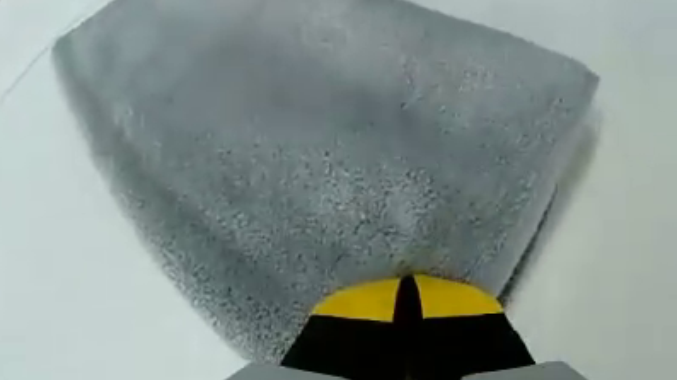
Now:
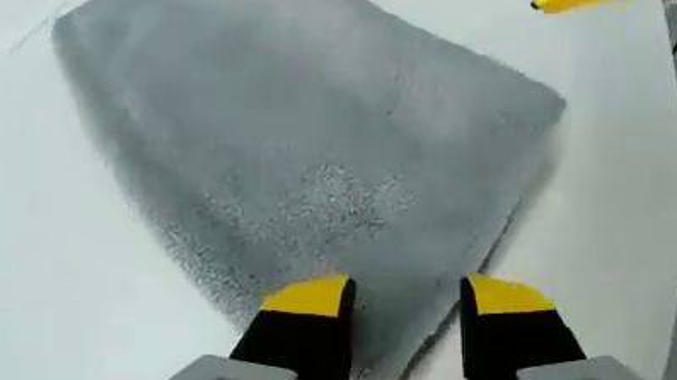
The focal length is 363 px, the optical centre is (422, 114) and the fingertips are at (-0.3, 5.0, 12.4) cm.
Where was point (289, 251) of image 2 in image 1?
[293, 266]
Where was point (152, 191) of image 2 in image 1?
[146, 206]
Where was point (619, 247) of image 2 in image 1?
[669, 237]
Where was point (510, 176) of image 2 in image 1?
[541, 165]
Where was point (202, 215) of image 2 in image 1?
[196, 229]
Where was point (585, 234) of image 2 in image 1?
[631, 224]
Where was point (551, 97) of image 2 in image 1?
[581, 74]
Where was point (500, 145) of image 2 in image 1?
[527, 131]
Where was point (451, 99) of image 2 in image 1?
[468, 84]
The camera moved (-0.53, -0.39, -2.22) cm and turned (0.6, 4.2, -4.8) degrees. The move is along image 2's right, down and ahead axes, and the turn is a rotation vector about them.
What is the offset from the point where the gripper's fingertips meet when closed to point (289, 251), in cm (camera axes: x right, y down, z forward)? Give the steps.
In image 1: (293, 266)
Lens distortion: large, but it mostly cancels out here
Corrected for the turn = (293, 266) rotated by (-0.6, -4.2, 4.8) degrees = (248, 262)
Parallax in x = 248 - 289 = -41 px
Pixels from centre = 248 - 422 = -174 px
Depth = (focal length * move right - pixels from centre * move ahead) / parallax = (363 * (-0.53) - (-174) * (-2.22)) / (-41) = (-192.39 - 386.28) / (-41) = -578.67 / (-41) = 14.1 cm
Right of the camera ≈ -5.8 cm
Down from the camera ≈ 5.9 cm
From the fingertips = (right, down, depth) - fingertips = (-5.8, 5.9, 14.1) - (-0.3, 5.0, 12.4) = (-5.5, 0.9, 1.7) cm
Between the fingers? no
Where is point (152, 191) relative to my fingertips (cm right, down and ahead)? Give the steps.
In image 1: (146, 206)
Lens distortion: too large to triangulate
Depth ≈ 13.8 cm
Right of the camera ≈ -13.2 cm
Down from the camera ≈ 3.8 cm
From the fingertips = (right, down, depth) - fingertips = (-13.2, 3.8, 13.8) - (-0.3, 5.0, 12.4) = (-12.9, -1.2, 1.4) cm
Between the fingers? no
